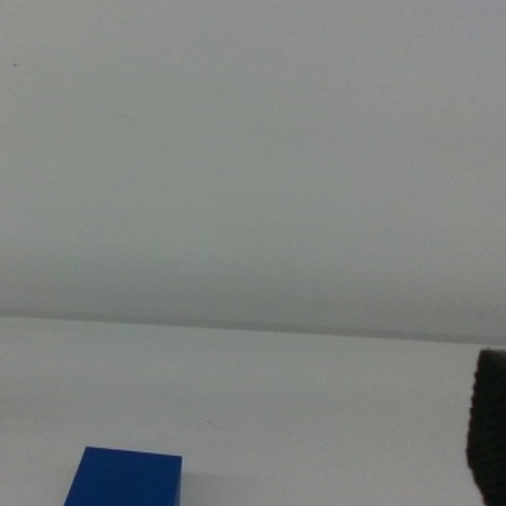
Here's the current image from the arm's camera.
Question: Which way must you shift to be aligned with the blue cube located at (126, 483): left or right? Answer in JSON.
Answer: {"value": "left"}

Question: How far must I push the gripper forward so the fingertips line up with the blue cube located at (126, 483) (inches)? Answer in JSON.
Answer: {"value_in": 8.2}

